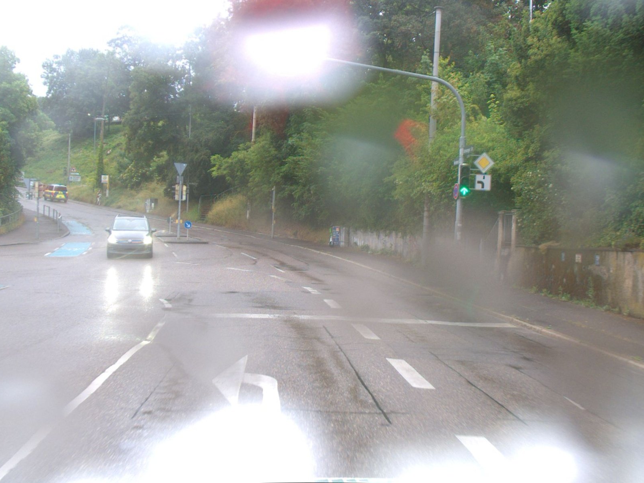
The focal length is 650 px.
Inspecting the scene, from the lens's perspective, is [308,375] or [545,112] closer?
[308,375]

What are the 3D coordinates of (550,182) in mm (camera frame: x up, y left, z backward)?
(1447, -5843, -16686)

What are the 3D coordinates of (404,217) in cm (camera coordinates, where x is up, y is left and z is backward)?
(99, -361, -2841)

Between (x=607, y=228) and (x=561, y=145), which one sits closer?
(x=607, y=228)

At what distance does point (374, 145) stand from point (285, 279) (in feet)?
35.9

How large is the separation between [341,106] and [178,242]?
14.9m

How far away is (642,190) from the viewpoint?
13.0 m

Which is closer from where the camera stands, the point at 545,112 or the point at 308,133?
the point at 545,112

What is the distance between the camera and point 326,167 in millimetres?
35712

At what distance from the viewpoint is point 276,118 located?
41.7 metres

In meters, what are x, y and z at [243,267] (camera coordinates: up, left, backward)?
(-0.89, 2.81, -23.09)

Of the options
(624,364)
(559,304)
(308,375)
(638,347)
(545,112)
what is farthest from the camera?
(545,112)

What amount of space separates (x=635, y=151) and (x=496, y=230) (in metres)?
8.95

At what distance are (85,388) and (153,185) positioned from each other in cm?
6940

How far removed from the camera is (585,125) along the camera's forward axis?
1690cm

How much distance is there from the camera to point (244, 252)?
30.3 meters

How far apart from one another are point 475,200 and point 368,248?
38.4 feet

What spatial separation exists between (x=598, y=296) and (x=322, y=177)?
2185 centimetres

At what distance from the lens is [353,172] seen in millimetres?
29819

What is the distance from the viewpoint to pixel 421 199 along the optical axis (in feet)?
84.7

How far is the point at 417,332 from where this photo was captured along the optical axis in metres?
10.6

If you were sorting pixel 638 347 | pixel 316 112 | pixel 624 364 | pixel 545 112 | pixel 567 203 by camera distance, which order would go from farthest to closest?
pixel 316 112, pixel 545 112, pixel 567 203, pixel 638 347, pixel 624 364

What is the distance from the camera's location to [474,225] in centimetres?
2225
